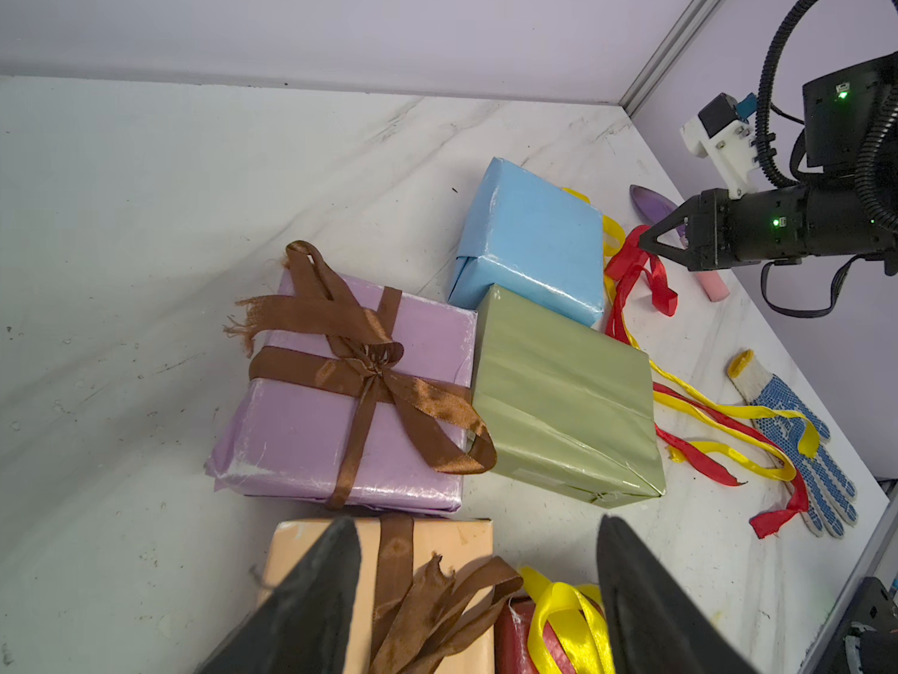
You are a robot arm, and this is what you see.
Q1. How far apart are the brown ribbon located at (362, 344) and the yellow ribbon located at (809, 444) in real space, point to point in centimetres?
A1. approx. 57.4 cm

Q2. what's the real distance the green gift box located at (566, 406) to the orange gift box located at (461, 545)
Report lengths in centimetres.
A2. approx. 12.7 cm

